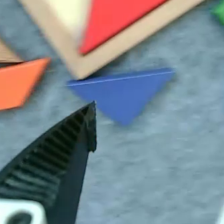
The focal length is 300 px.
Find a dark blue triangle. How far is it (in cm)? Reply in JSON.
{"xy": [123, 95], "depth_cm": 18.2}
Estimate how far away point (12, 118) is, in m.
0.201
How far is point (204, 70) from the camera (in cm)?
18.3
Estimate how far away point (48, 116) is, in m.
0.199
